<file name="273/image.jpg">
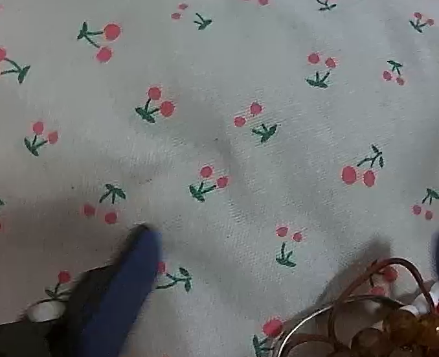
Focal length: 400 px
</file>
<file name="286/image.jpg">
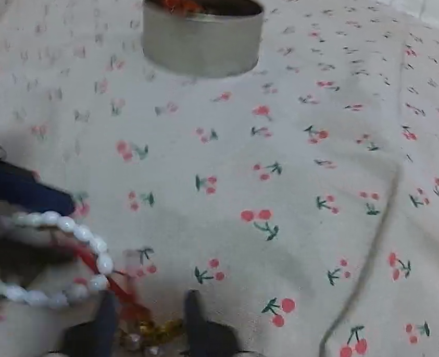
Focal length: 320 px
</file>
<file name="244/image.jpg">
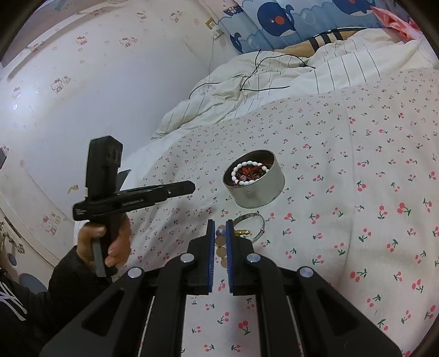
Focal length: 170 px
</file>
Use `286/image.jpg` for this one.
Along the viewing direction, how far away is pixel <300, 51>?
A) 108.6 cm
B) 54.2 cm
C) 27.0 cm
C
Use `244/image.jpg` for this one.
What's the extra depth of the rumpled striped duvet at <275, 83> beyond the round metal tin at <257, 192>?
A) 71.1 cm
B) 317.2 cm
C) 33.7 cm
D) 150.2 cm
C
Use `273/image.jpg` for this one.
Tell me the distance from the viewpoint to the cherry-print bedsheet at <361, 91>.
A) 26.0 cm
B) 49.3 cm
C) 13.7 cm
C
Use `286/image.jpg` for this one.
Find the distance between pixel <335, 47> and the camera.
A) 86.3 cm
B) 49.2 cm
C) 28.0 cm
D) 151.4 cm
C
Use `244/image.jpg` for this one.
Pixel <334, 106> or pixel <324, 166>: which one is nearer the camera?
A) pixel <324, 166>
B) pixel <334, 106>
A
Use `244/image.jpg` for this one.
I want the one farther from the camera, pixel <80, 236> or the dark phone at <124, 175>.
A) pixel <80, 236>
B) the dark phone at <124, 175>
B
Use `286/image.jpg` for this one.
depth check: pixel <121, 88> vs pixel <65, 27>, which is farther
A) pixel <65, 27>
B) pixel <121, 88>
A
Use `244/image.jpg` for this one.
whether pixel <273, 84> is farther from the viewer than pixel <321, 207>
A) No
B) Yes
B
